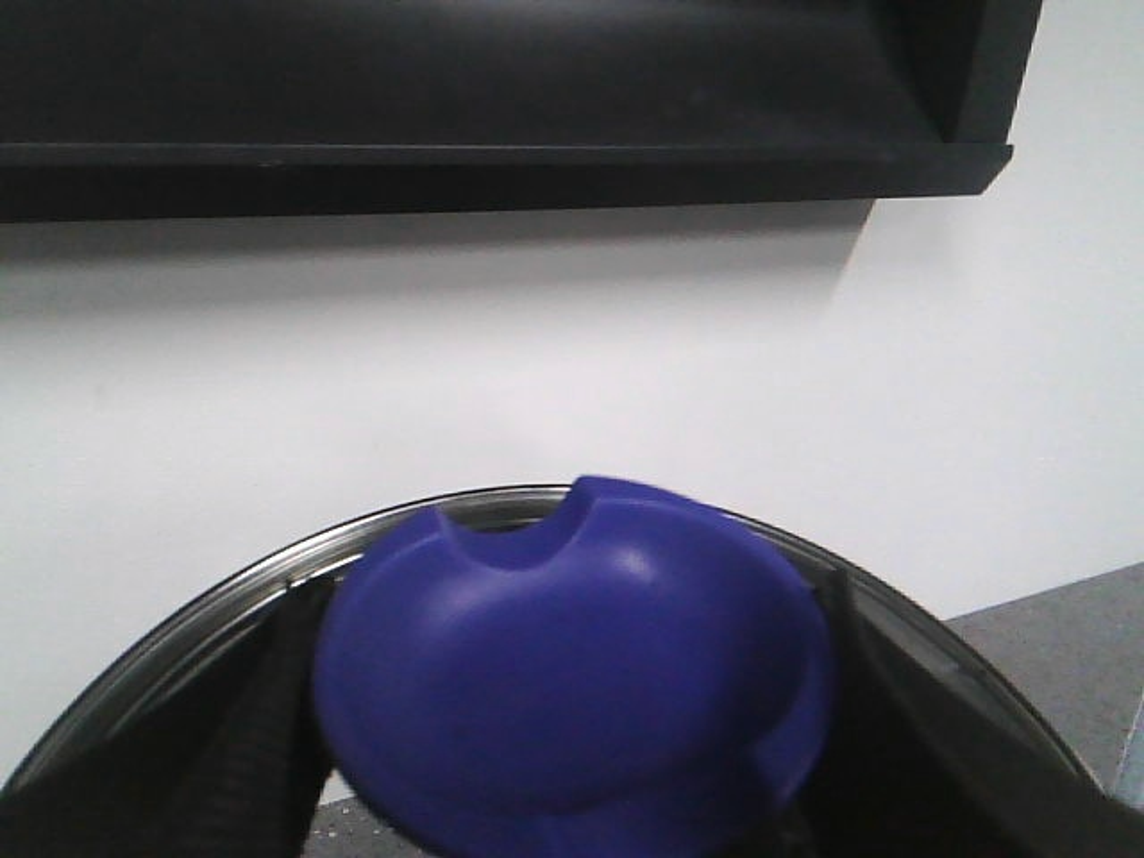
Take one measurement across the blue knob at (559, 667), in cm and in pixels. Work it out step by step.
True size ≈ 5.1 cm
Opposite edges: (315, 667), (832, 667)
Apparent size = 832 − 315 = 517 px
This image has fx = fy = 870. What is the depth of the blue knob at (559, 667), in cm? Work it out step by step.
Distance from the camera = focal length × true size / apparent size = 870 × 5.1 / 517 = 8.6 cm
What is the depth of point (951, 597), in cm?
61.6
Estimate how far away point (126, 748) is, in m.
0.068
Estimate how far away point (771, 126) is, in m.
0.376
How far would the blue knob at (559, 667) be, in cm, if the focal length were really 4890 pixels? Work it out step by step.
Distance from the camera = focal length × true size / apparent size = 4890 × 5.1 / 517 = 48.2 cm
